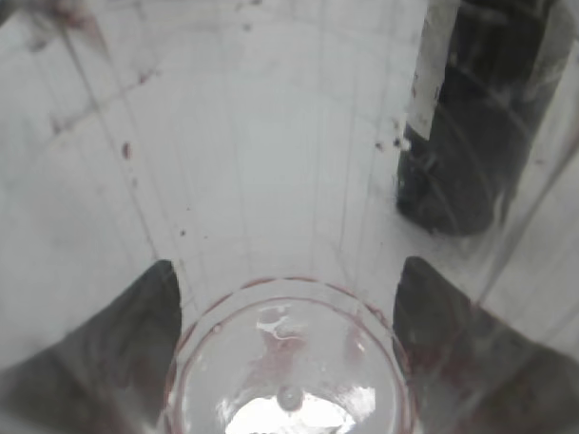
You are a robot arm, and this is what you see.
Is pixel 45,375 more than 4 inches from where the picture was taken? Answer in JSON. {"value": false}
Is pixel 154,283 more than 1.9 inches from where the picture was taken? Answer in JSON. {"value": true}
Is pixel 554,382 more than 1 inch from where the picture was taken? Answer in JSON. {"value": true}
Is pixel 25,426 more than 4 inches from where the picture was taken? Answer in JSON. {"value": false}
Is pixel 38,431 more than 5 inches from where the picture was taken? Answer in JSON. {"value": false}
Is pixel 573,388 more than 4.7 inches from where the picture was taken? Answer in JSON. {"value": false}
